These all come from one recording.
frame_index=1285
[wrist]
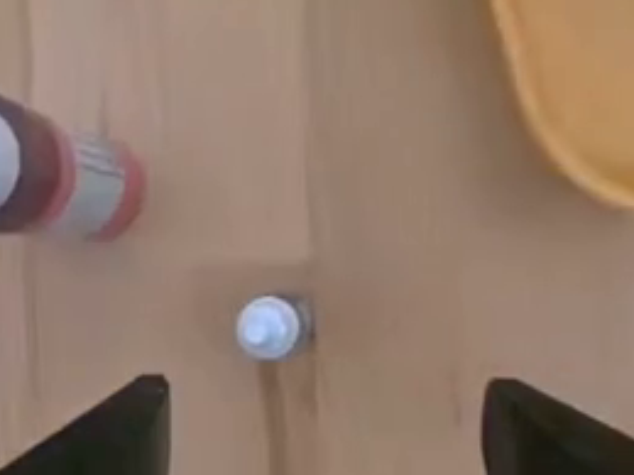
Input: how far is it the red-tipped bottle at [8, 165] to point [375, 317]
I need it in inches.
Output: approximately 4.9 in
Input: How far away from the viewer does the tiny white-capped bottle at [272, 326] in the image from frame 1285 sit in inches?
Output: approximately 8.7 in
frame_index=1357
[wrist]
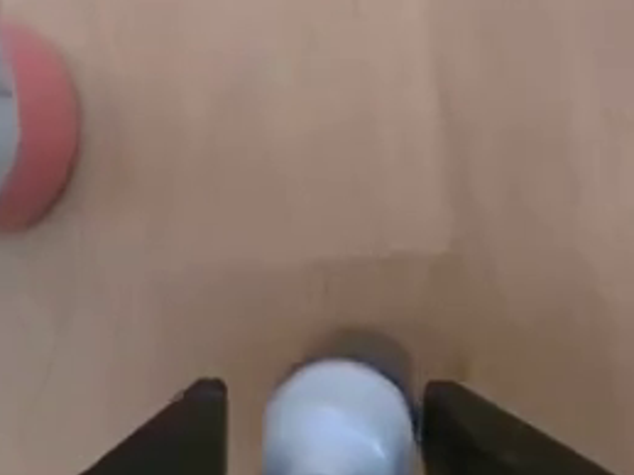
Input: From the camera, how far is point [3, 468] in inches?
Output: approximately 5.2 in
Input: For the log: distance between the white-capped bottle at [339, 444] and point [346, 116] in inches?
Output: approximately 2.1 in
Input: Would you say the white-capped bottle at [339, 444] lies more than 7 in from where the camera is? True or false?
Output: false
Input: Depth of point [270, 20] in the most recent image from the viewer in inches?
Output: approximately 4.8 in
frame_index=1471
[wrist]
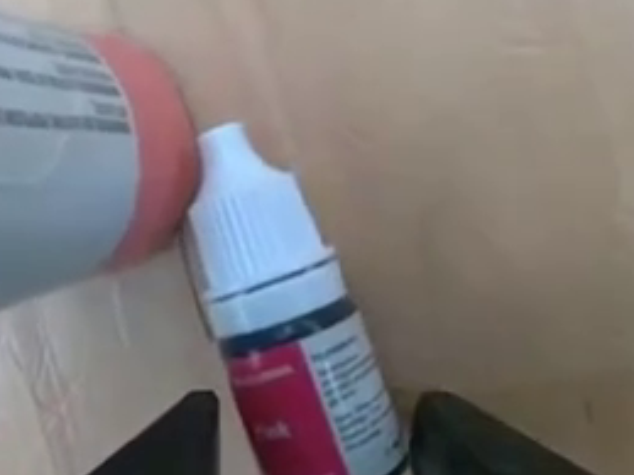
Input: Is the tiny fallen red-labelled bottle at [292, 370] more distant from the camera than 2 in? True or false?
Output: true
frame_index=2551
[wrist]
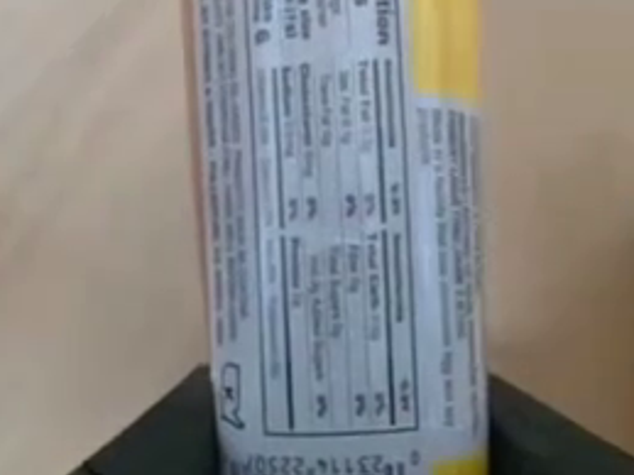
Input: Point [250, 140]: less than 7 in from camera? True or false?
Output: true
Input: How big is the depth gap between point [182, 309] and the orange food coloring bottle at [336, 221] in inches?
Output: approximately 3.6 in
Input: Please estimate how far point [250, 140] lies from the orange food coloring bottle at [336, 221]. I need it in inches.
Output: approximately 0.5 in
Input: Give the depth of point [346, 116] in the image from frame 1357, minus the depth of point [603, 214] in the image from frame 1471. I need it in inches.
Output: 0.9 in
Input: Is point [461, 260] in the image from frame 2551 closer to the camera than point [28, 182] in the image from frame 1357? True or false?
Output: true
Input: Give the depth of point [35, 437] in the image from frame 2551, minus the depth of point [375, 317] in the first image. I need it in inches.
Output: -3.4 in
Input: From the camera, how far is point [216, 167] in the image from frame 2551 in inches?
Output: approximately 3.4 in
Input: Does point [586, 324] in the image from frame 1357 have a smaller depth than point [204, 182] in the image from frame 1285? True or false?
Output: true
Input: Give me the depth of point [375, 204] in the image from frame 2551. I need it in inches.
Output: approximately 3.2 in
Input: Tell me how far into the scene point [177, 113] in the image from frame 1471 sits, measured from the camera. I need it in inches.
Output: approximately 4.0 in
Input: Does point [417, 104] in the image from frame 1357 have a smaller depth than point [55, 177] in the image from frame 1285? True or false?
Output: true
